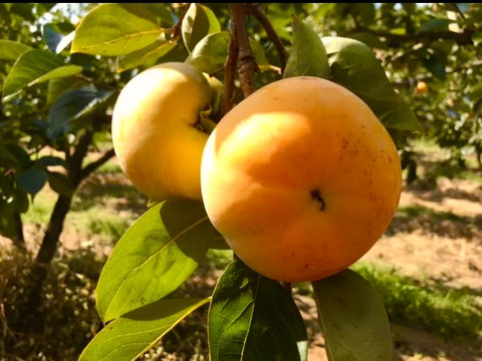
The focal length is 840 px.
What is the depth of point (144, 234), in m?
0.365
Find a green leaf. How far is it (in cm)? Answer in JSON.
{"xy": [154, 257], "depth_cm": 36.6}
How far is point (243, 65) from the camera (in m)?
0.356
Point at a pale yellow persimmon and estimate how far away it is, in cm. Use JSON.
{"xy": [301, 178], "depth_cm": 29.9}
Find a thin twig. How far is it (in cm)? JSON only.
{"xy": [230, 73], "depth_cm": 36.4}
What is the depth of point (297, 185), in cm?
29.9
